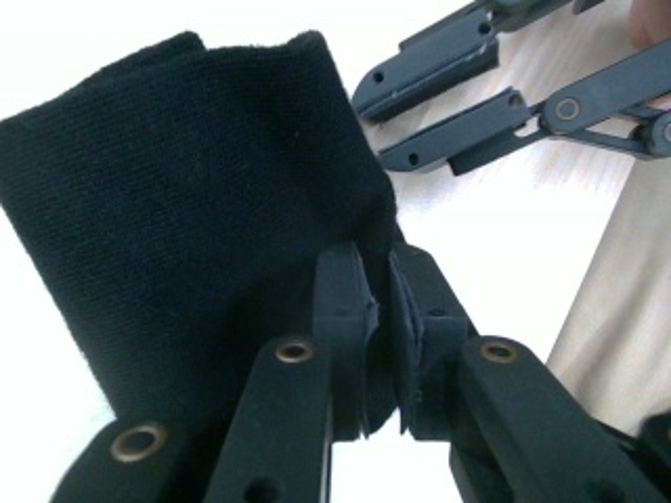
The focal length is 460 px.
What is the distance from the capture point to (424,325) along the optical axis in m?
0.073

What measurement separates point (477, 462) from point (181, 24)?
125mm

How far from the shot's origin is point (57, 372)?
0.344ft

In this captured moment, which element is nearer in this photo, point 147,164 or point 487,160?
point 147,164

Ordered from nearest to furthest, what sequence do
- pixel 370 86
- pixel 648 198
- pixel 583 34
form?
pixel 370 86
pixel 583 34
pixel 648 198

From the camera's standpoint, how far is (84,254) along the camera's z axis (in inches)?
2.59

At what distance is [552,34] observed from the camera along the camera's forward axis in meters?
0.176

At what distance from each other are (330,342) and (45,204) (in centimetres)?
4.7

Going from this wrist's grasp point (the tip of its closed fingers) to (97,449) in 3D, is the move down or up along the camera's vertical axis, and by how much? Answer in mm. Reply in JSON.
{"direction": "down", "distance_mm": 17}

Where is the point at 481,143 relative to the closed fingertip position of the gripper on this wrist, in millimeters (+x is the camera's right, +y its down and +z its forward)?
(30, -35, 7)

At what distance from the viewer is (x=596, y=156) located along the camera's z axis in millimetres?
178

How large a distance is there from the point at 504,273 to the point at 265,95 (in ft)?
0.369

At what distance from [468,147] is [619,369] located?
0.228m

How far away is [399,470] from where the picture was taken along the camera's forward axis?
136mm

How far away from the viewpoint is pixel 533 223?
0.537 feet

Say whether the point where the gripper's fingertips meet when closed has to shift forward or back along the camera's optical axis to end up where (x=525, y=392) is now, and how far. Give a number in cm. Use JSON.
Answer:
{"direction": "back", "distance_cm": 5.3}

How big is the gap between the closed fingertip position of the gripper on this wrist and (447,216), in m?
0.050

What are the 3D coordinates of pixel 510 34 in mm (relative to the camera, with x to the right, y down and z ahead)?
(64, -80, 167)

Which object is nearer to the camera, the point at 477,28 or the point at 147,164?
the point at 147,164

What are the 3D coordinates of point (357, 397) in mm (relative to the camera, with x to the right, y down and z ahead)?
(4, 24, 76)

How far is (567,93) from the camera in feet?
0.352

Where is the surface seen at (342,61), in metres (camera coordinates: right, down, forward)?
(0.002, -0.059, 0.140)

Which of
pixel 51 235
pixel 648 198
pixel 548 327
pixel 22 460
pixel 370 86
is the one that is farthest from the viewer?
pixel 648 198

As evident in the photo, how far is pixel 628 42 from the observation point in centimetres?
19.1

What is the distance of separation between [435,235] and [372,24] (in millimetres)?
71

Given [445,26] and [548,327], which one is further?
[548,327]
